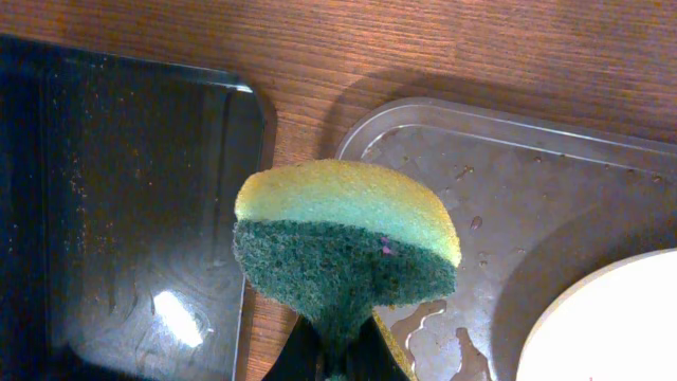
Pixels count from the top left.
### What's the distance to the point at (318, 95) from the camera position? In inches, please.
approximately 8.3 inches

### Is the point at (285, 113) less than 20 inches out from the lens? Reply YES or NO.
YES

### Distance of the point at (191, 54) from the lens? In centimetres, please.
approximately 22.0 centimetres

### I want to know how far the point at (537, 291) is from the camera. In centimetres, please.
approximately 20.9 centimetres

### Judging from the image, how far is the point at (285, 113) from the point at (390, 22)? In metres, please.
approximately 0.082 metres

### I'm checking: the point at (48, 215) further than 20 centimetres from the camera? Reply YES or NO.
YES

